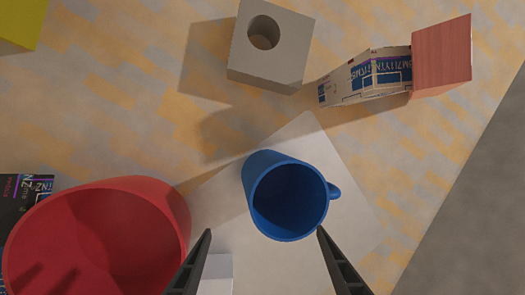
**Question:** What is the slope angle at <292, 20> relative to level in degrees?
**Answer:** 0

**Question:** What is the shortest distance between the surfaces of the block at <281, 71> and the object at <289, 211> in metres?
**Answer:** 0.09

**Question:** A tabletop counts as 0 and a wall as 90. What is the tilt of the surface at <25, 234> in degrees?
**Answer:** 88

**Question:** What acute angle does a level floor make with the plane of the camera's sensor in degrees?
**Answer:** 11

